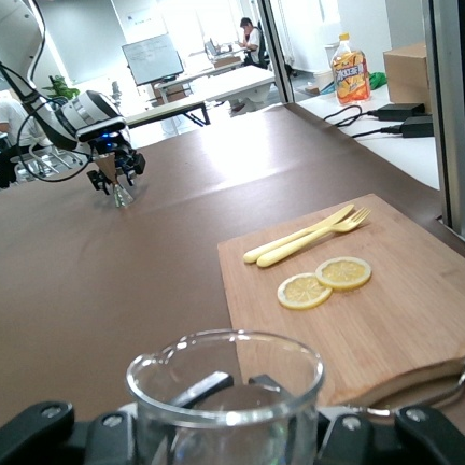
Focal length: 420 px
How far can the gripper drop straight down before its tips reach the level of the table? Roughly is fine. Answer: Around 0.14 m
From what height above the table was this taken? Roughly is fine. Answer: Around 0.26 m
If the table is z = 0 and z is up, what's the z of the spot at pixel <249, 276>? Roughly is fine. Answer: Around 0.02 m
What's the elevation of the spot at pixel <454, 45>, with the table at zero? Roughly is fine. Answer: Around 0.21 m
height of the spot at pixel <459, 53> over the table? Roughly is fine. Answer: Around 0.20 m
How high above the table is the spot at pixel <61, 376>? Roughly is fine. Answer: Around 0.00 m
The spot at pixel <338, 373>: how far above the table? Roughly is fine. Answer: Around 0.02 m
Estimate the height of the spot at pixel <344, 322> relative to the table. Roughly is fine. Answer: Around 0.02 m
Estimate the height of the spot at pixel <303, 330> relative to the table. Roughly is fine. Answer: Around 0.02 m
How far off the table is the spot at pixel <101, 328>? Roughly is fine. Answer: Around 0.00 m
